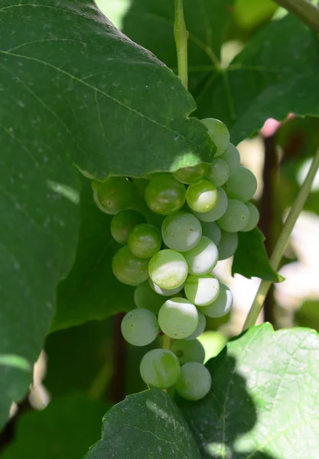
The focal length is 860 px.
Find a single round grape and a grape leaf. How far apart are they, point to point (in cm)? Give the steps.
Single round grape: pixel (178, 318), depth ~ 34.9 cm
Grape leaf: pixel (144, 430), depth ~ 34.2 cm
Offset across the image ~ 4.6 cm
Depth offset = 34.9 - 34.2 = 0.7 cm
Straight-line distance = sqrt(offset across the image**2 + depth offset**2) = sqrt(4.6**2 + 0.7**2) = 4.7 cm
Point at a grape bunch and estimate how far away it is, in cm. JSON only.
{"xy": [177, 255], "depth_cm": 34.4}
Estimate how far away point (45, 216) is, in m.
0.304
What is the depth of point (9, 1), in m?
0.356
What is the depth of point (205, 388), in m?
0.379
